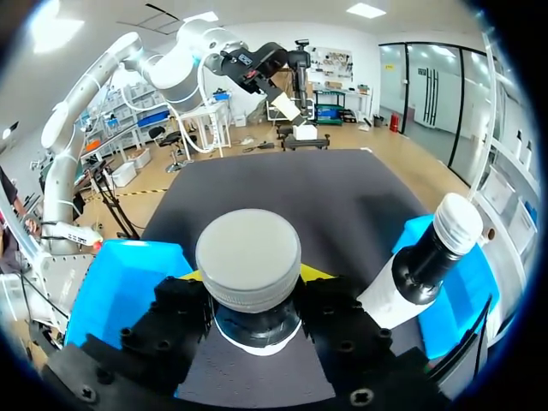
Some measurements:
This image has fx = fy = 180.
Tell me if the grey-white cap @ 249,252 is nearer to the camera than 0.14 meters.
yes
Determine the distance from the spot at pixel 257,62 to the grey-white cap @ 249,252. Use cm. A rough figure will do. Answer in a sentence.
From the spot at pixel 257,62 to the grey-white cap @ 249,252 it is 31 centimeters.
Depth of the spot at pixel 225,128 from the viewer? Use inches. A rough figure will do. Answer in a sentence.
The z-distance from the camera to the spot at pixel 225,128 is 104 inches.
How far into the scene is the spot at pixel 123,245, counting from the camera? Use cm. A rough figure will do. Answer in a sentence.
Relative to the camera, the spot at pixel 123,245 sits at a depth of 22 centimeters.
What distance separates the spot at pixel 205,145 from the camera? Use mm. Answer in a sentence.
The depth of the spot at pixel 205,145 is 2642 millimeters.
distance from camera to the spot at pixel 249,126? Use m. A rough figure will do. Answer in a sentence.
The spot at pixel 249,126 is at a depth of 3.48 meters.
